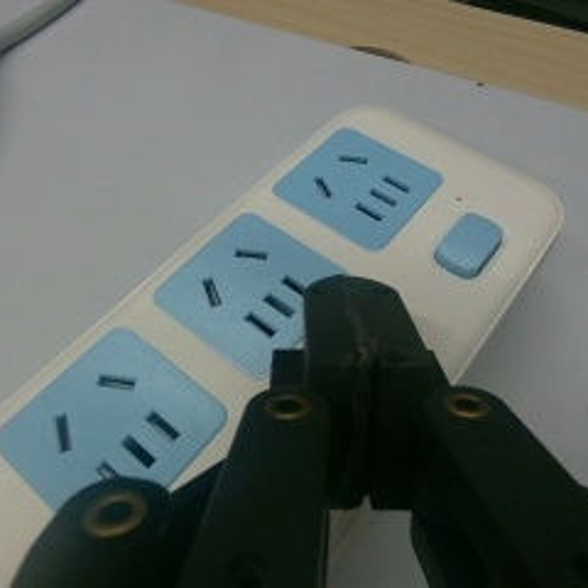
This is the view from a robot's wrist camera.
Estimate the blue switch at pixel x=469, y=241's real width, not how big it looks in the image. Report lengths in centimeters.

1.2cm.

Order the blue switch at pixel x=469, y=241 and the power strip at pixel x=153, y=405 by distance to the camera: which is closest?
a) the blue switch b) the power strip

b

Distance from the power strip at pixel x=153, y=405 to the blue switch at pixel x=469, y=241?
a) 16.2cm b) 8.1cm c) 32.2cm d) 4.1cm

b

